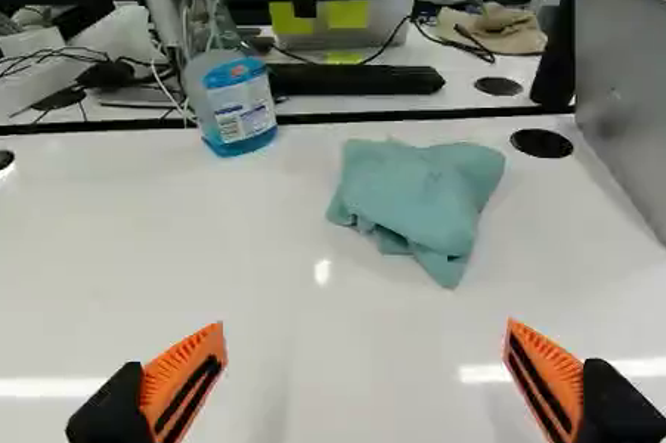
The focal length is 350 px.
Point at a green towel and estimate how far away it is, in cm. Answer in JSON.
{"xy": [424, 200], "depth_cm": 35.6}
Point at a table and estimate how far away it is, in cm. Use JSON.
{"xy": [347, 420], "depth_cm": 24.9}
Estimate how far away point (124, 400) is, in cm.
11.7
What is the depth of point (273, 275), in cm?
34.7
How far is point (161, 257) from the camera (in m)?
0.366
